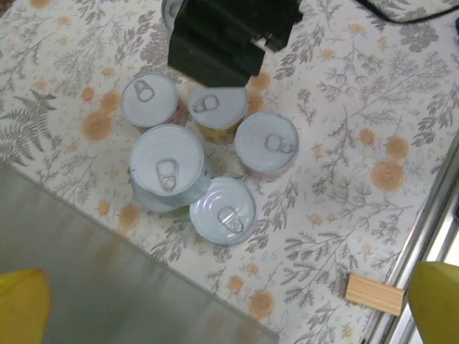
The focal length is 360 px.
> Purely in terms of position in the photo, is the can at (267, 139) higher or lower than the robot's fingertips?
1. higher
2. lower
1
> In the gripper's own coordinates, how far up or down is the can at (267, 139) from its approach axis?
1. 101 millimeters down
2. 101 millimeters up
1
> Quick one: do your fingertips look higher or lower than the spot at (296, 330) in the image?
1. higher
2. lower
1
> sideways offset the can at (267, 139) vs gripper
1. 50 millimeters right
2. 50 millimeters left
1
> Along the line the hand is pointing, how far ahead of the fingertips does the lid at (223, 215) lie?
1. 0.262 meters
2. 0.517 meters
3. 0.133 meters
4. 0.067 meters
1
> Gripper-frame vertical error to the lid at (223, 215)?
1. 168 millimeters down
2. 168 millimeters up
1
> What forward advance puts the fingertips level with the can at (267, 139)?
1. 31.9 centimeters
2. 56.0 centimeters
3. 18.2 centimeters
1
